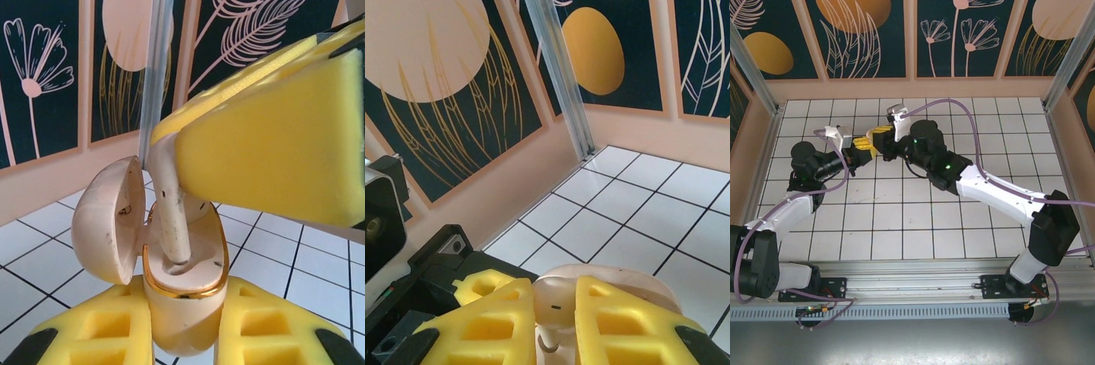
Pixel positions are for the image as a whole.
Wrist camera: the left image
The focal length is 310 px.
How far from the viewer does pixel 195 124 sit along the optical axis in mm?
64

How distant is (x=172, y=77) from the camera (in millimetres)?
844

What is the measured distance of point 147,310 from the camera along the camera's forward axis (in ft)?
0.23

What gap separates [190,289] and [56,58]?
601mm

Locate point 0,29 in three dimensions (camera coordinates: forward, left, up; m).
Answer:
(0.455, 0.277, 0.233)

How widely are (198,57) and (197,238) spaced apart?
792 mm

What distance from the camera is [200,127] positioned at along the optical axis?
0.206 ft

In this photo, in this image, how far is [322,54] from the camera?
6.5 cm

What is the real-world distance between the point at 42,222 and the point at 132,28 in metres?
0.50

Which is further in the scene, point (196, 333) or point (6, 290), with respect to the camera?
point (6, 290)

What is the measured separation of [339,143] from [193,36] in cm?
81.5

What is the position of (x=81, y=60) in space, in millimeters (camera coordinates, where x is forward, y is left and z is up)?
(617, 207, 249)

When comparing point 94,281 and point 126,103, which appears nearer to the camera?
point 94,281

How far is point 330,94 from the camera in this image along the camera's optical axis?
55mm

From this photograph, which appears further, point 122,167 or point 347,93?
point 122,167

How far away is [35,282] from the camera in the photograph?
44.7 centimetres

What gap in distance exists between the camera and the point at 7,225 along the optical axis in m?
0.56
